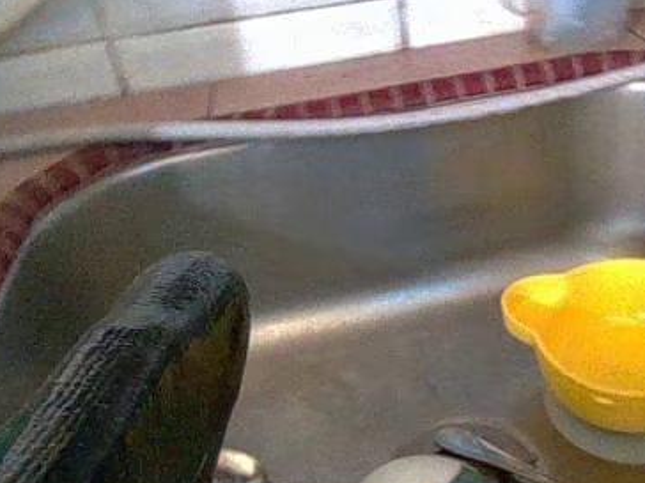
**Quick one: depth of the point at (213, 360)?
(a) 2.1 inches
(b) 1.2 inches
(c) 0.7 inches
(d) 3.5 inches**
(d)

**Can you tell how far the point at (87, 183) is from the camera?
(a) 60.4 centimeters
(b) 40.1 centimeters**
(b)

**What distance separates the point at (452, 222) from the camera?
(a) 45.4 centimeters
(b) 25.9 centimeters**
(a)

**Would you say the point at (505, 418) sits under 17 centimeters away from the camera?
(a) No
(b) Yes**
(a)

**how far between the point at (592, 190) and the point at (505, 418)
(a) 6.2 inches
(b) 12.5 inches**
(a)

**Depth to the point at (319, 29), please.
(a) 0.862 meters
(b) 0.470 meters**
(b)

